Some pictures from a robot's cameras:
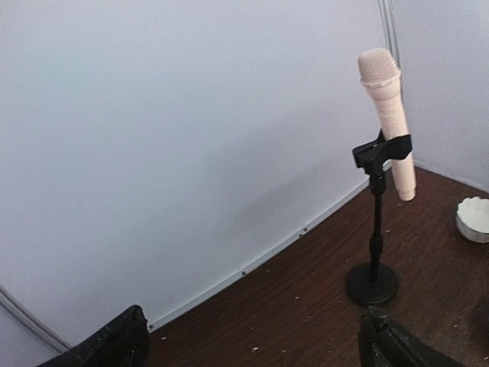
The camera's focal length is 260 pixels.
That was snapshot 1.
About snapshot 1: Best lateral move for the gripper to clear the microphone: left.
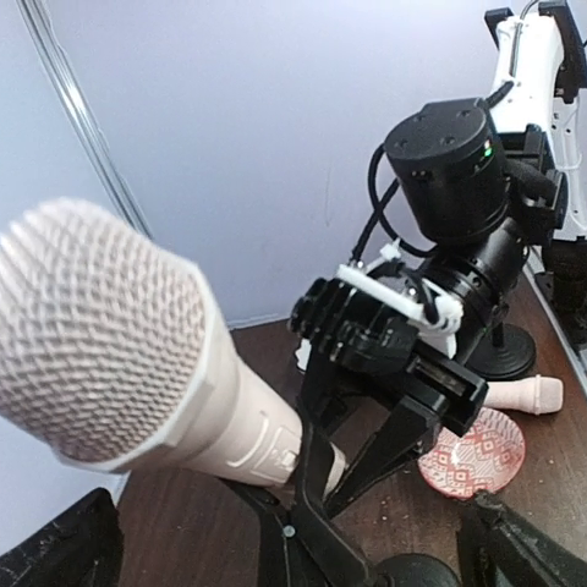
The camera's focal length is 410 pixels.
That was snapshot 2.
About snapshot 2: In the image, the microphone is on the left.
